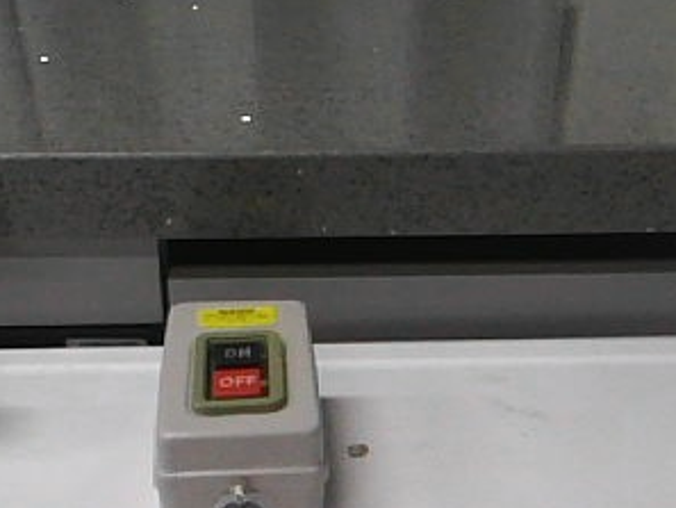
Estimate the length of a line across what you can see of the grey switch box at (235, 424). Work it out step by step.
Real size ≈ 5.7 cm
Edge pixels: (155, 424), (324, 424)
Size in the image = 324 − 155 = 169 px
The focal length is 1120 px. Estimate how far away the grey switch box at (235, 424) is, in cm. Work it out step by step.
Depth = focal length × real size ÷ size in the image = 1120 × 5.7 ÷ 169 = 37.8 cm
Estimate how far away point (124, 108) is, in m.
0.531
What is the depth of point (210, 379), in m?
0.396
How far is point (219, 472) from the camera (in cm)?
37.6
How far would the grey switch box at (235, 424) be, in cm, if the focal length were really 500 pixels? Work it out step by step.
Depth = focal length × real size ÷ size in the image = 500 × 5.7 ÷ 169 = 16.9 cm
